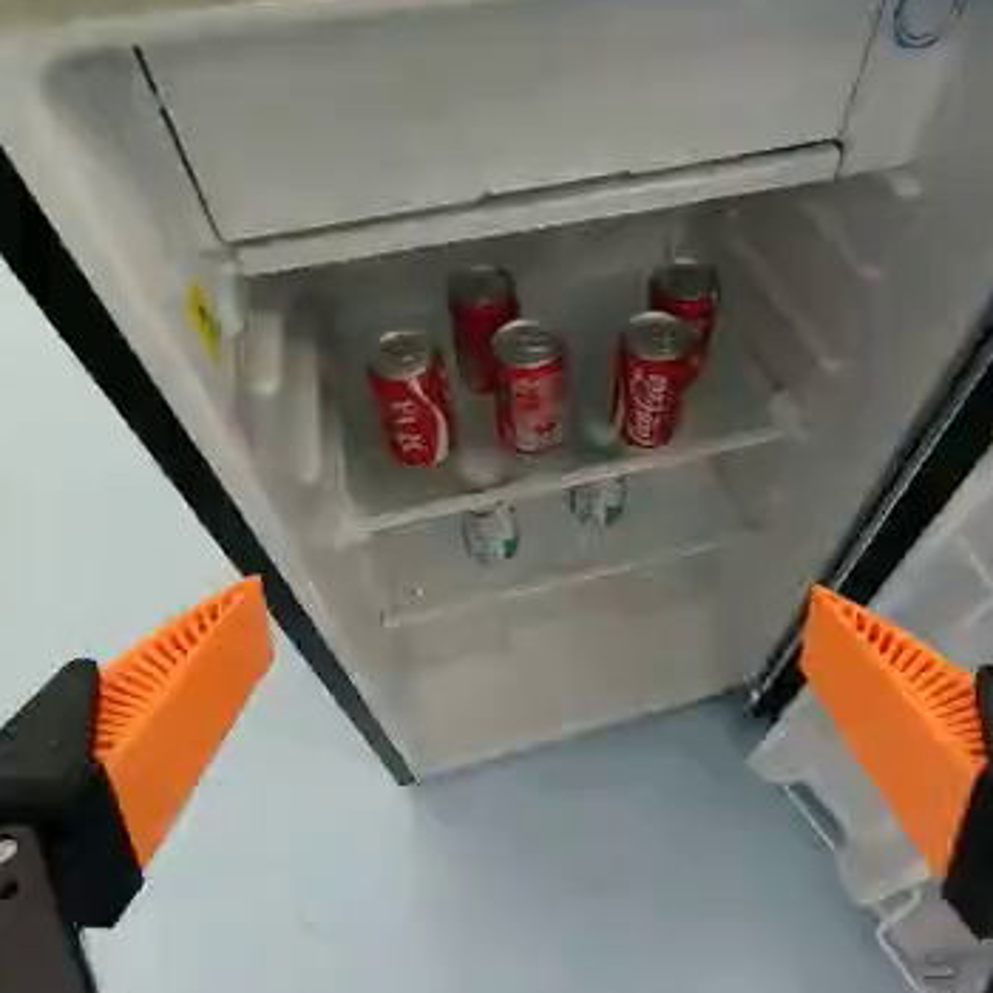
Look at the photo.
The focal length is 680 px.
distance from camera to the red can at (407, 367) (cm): 49.0
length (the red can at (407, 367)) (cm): 10.6
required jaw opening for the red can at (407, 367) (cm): 5.2
